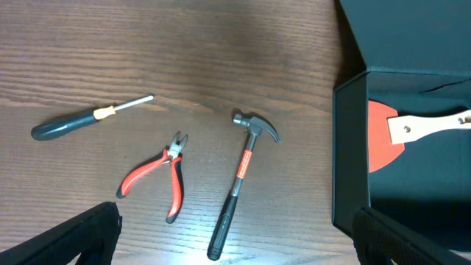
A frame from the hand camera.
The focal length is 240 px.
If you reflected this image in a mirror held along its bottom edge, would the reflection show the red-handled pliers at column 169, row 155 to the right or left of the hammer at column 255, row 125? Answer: Left.
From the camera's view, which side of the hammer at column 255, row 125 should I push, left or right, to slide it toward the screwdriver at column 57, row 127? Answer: Right.
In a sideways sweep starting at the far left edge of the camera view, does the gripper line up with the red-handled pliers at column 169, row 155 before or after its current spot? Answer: Before.
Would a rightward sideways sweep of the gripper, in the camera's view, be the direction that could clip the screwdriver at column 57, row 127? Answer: No.
